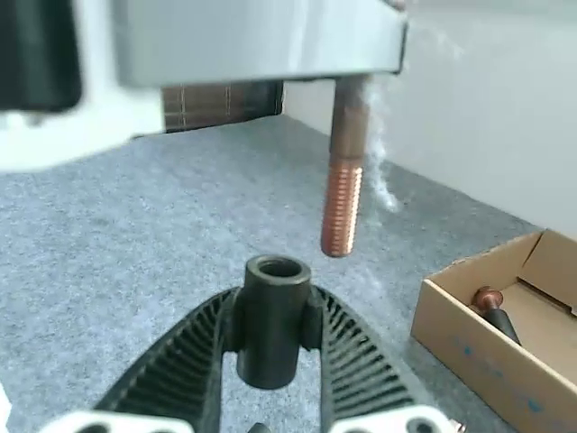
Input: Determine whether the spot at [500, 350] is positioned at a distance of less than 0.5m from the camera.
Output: yes
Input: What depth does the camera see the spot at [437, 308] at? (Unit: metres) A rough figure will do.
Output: approximately 0.27m
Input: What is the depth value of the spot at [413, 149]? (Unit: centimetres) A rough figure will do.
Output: approximately 58cm
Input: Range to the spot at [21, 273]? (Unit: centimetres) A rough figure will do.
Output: approximately 34cm
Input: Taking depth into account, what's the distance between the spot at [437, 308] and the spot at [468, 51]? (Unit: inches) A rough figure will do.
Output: approximately 14in
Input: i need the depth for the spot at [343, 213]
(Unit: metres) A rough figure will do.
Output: approximately 0.12m
